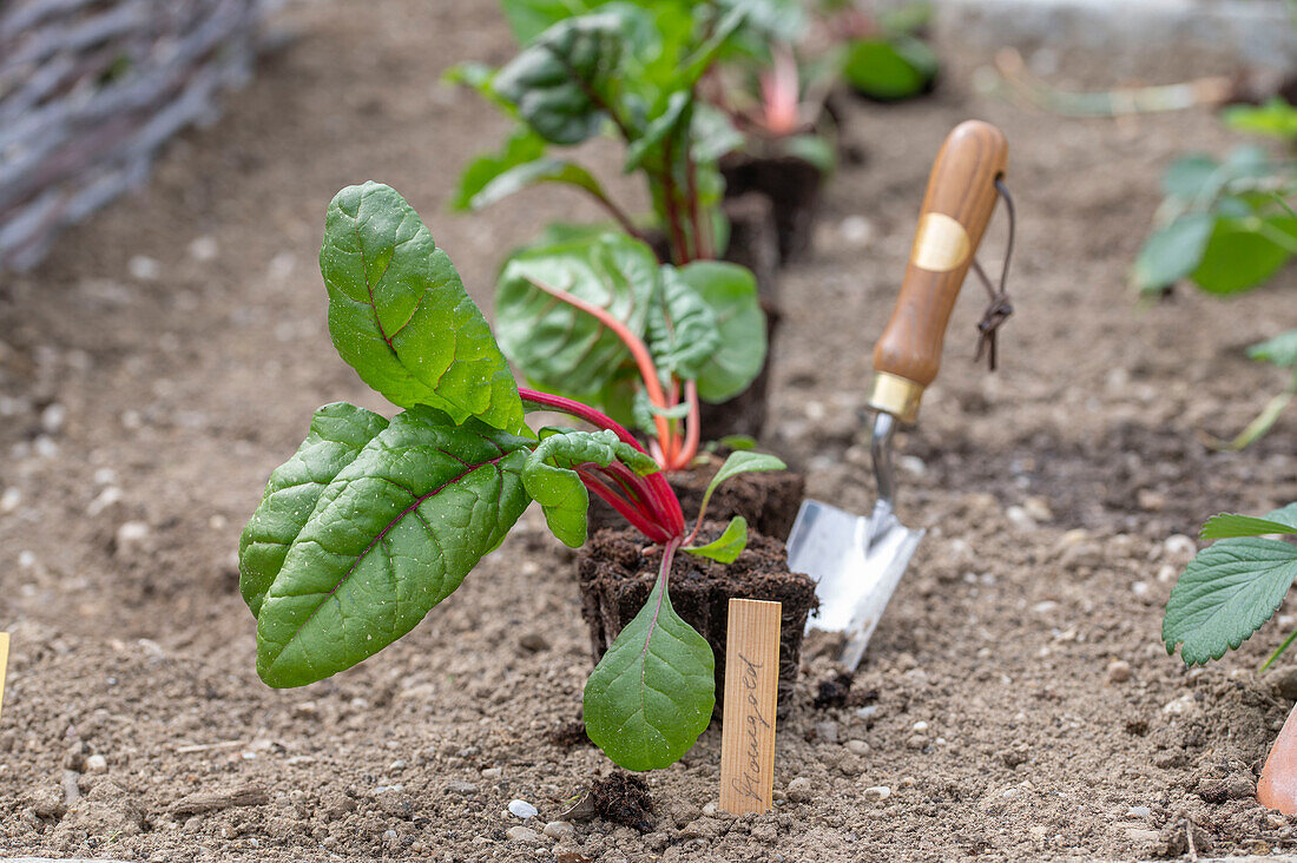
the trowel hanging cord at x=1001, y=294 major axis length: 3.4 inches.
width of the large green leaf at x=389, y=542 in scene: 2.3 inches.
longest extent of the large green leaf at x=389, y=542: 4.9 inches.
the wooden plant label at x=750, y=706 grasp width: 0.7 inches.
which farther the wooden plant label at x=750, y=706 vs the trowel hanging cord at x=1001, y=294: The trowel hanging cord.
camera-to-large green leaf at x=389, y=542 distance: 23.3 inches.
